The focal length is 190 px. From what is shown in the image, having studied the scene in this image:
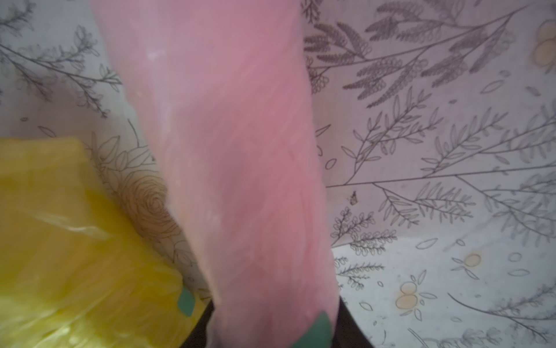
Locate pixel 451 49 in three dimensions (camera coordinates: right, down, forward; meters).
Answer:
(0.076, -0.048, 0.083)

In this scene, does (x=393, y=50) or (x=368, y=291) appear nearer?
(x=393, y=50)

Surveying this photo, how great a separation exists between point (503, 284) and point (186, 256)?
189 mm

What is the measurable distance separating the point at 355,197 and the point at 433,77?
0.061m

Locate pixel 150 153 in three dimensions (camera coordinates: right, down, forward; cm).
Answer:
(-6.2, -0.8, 9.7)

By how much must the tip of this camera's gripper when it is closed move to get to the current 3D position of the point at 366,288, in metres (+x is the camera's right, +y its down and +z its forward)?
(0.056, 0.016, 0.024)

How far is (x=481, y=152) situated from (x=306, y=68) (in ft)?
0.308

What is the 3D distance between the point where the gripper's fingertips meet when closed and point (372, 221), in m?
0.060

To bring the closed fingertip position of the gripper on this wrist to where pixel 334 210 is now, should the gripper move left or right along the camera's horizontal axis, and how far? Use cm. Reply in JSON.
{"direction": "right", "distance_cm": 3.2}

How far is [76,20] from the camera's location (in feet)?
0.277

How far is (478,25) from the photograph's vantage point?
81mm

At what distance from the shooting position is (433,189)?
0.101 metres

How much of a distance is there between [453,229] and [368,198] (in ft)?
0.167

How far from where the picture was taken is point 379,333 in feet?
0.426

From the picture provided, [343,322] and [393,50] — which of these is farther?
[393,50]

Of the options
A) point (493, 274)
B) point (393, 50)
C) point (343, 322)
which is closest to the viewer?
point (343, 322)

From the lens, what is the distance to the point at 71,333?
0.245 ft

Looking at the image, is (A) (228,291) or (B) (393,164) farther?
(B) (393,164)

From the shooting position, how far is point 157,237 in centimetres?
11.3

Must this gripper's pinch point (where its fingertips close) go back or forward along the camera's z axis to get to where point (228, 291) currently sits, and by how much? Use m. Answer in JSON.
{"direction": "back", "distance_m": 0.024}

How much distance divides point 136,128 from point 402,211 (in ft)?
0.465

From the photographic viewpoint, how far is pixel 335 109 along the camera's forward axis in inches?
3.59

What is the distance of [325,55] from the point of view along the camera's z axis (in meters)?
0.085

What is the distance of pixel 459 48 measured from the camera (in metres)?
0.083

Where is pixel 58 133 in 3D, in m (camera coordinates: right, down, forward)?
(-0.106, -0.017, 0.096)

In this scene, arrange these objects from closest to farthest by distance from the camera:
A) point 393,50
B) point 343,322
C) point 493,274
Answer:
point 343,322, point 393,50, point 493,274
